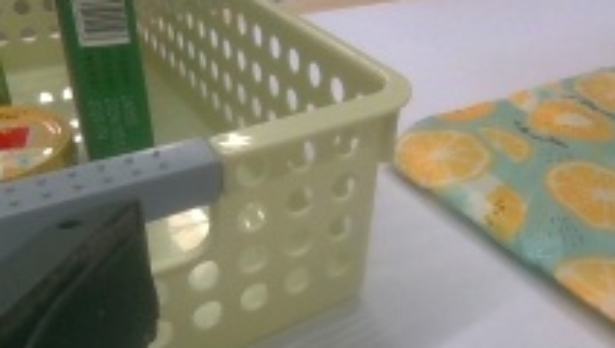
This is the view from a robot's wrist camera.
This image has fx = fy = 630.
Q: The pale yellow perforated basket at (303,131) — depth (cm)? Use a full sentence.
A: The pale yellow perforated basket at (303,131) sits 16.2 centimeters from the camera.
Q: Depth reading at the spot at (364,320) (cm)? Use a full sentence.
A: The camera sees the spot at (364,320) at a depth of 22.2 centimeters.
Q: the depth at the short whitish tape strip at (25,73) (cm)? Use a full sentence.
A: No short whitish tape strip in view, so I can't say.
